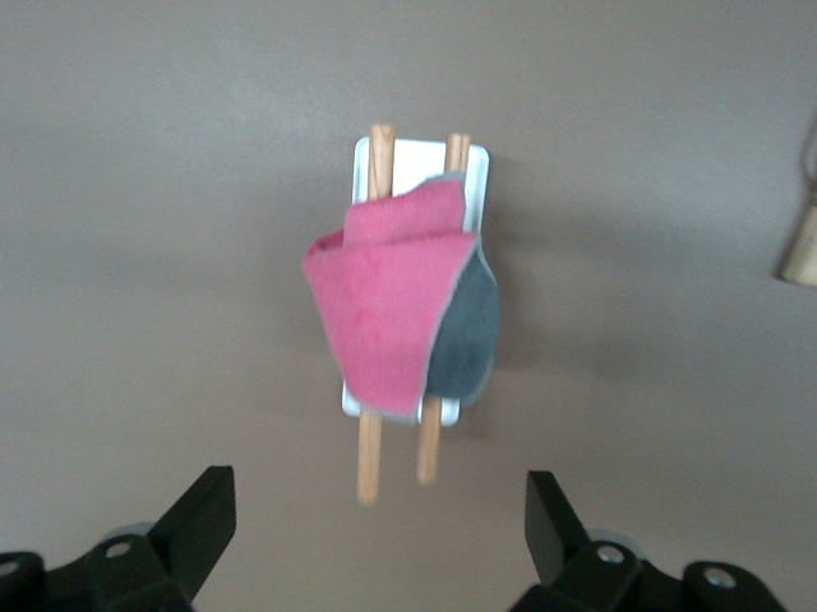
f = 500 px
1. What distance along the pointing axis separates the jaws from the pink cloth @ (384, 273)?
About 13.0 cm.
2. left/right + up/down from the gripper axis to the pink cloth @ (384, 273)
Left 0.6 cm and up 7.3 cm.
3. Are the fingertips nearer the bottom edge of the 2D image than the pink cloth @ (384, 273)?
Yes.
